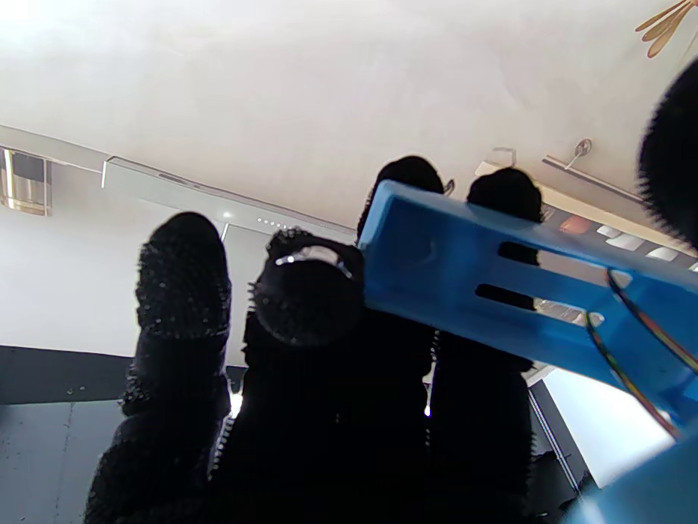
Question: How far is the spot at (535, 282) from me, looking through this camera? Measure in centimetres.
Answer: 9.8 cm

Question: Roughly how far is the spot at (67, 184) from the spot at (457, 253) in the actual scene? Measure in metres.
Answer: 0.686 m

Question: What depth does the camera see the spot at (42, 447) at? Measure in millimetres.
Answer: 1872 mm

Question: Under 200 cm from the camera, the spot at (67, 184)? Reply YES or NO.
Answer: YES

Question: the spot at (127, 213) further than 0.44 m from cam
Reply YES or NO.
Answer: YES

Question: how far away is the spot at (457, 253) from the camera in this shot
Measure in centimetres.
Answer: 9.9 cm

